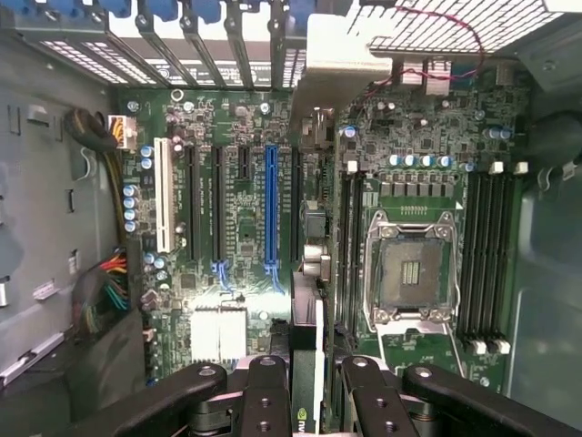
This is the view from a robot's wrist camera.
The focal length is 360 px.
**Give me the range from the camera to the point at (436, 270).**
0.30 m.

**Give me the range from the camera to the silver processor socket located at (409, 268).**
0.30 m.

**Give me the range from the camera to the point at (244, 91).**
0.27 m.

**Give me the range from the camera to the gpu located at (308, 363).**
0.12 m.

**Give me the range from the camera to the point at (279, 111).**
0.28 m.

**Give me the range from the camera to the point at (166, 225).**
0.27 m.

